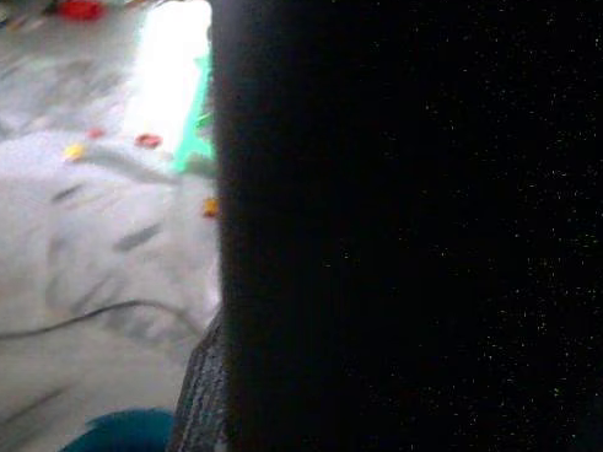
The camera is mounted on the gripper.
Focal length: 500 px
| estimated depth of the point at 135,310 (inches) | 41.5 |
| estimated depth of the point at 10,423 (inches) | 32.8 |
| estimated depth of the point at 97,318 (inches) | 40.0 |
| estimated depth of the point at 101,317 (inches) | 40.2 |
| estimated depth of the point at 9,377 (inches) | 34.8 |
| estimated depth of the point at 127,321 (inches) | 40.4 |
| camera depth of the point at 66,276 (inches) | 42.9 |
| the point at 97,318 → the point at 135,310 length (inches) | 3.1 |
